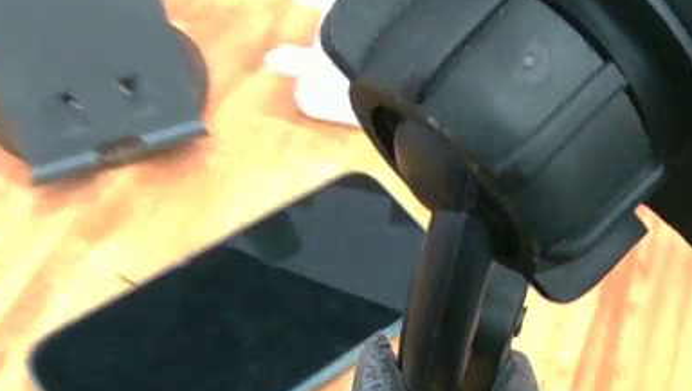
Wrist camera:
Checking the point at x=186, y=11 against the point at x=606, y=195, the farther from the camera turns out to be the point at x=186, y=11.
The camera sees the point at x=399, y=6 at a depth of 0.090 meters.
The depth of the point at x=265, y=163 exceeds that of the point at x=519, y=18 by 0.265 meters.
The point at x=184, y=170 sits 0.340 meters from the camera.
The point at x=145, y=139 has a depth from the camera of 0.331 meters.
